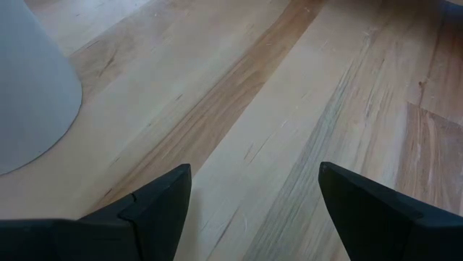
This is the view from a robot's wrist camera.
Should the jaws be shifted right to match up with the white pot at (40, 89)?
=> no
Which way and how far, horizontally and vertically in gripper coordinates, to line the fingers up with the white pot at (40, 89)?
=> You'd move 104 mm to the left and 36 mm up.
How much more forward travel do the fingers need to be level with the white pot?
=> 16 mm from the fingertips.
